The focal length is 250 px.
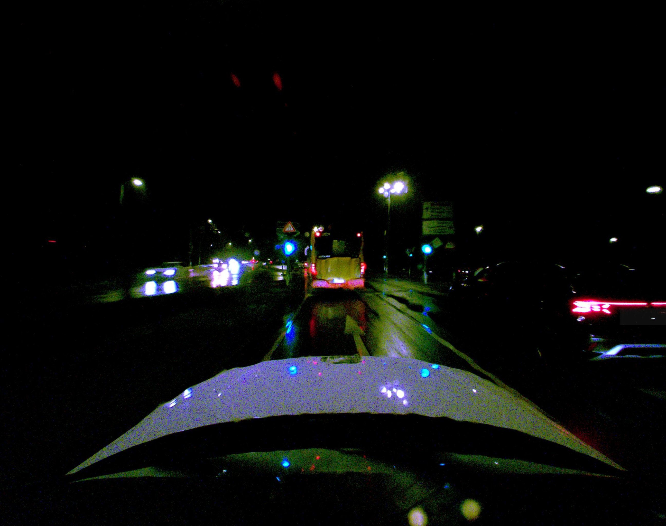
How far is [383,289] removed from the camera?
45.4 ft

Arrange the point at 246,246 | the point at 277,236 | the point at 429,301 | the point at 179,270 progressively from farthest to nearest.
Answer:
the point at 179,270 > the point at 277,236 > the point at 429,301 > the point at 246,246

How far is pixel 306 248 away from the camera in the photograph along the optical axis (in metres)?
57.5

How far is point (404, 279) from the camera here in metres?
20.3

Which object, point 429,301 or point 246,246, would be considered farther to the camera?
point 429,301

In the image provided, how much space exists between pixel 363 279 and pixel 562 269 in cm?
803

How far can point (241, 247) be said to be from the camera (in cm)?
613

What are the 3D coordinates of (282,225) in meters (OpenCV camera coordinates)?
(-3.63, -2.35, 16.32)

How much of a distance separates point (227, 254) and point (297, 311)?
110 inches

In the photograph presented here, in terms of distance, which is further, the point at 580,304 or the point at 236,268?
the point at 236,268

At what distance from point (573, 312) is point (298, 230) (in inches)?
578

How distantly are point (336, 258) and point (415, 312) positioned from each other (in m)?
4.73

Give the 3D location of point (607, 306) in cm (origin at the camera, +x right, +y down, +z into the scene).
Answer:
(330, 54, 305)

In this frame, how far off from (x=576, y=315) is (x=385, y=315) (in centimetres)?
427

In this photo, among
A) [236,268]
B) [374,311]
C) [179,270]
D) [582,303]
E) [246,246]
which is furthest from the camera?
[179,270]

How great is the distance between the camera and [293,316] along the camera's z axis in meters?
7.27

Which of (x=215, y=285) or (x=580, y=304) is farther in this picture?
(x=215, y=285)

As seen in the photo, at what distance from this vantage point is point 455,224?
17106mm

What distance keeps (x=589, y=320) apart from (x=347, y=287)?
8.57m

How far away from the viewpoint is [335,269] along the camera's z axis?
36.6 ft

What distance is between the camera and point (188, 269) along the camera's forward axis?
2353 cm

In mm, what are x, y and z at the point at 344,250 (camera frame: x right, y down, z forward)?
(301, -496, 11221)

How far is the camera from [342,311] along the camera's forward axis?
11.1 metres
